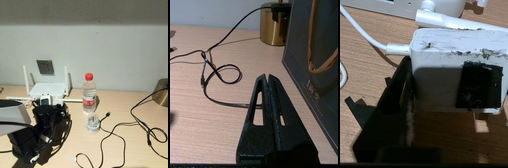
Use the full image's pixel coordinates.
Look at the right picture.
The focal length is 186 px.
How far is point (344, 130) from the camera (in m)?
0.116
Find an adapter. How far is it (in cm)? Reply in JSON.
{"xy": [461, 67], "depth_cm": 9.9}
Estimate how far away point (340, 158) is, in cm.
10.8
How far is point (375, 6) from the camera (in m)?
0.171
